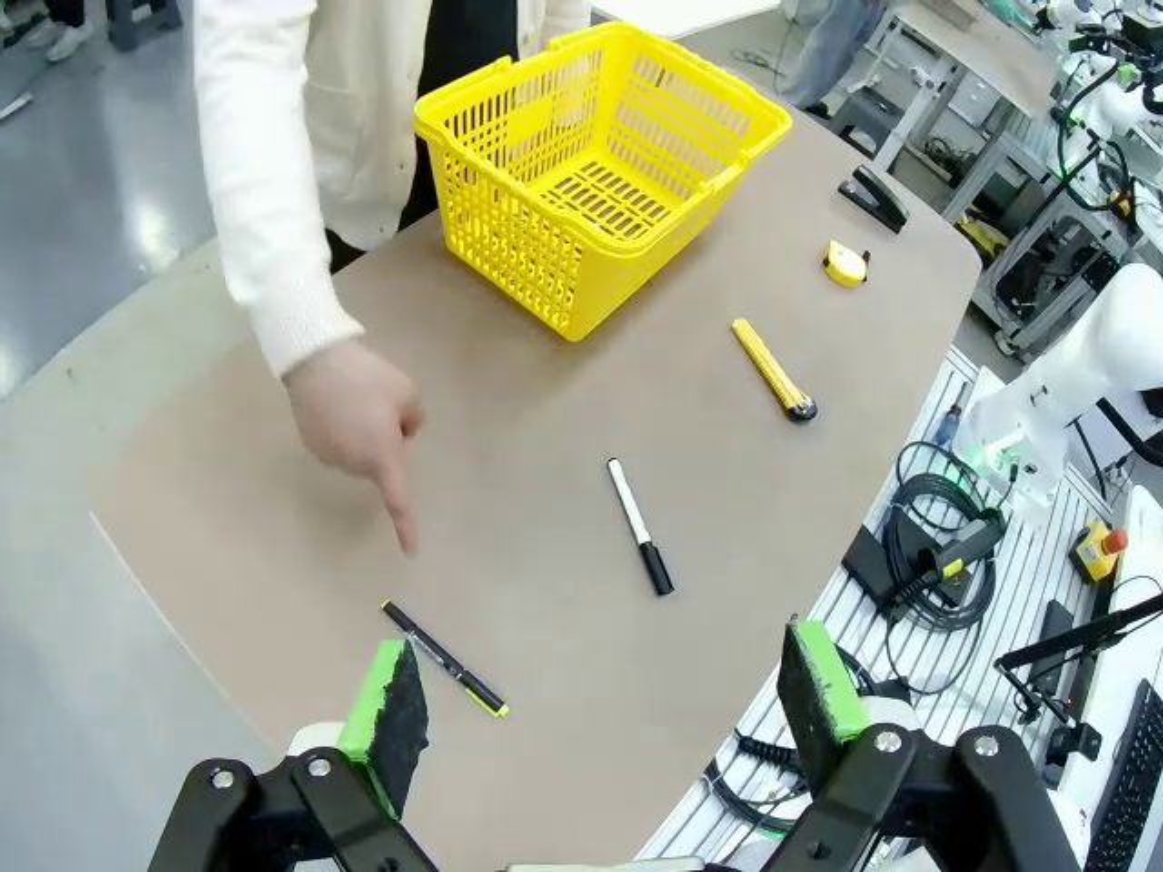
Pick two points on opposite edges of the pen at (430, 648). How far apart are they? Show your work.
Physical size ≈ 13.4 cm
Opposite edges: (383, 605), (505, 715)
Apparent size = √((505 − 383)² + (715 − 605)²) = 164 px
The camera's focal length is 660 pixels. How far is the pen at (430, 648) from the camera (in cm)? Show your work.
Distance = focal length × physical size ÷ apparent size = 660 × 13.4 ÷ 164 = 53.9 cm
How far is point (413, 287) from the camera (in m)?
0.671
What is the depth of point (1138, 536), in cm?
86.2
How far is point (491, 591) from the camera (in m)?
0.548
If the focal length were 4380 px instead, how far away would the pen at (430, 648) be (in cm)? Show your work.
Distance = focal length × physical size ÷ apparent size = 4380 × 13.4 ÷ 164 = 357.9 cm
